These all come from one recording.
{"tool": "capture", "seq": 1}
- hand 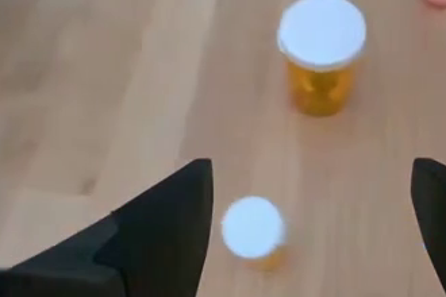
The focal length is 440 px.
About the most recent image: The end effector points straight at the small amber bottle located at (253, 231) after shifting one inch left and two inches down.
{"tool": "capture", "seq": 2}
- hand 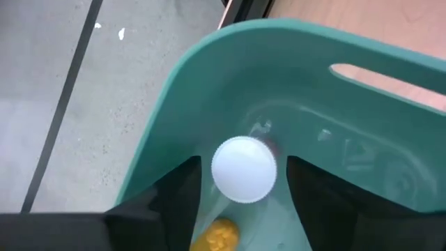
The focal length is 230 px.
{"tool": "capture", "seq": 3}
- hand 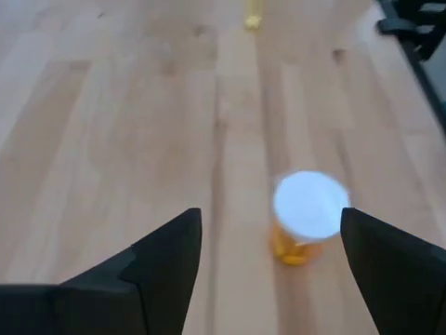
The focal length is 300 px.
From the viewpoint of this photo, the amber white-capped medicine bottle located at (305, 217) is seven inches away.
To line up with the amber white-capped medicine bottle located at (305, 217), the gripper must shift right.
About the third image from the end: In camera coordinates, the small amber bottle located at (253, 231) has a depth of seven inches.
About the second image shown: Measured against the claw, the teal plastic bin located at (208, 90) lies left.
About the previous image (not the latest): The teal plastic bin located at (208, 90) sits four inches from the camera.
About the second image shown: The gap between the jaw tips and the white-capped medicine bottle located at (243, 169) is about one inch.
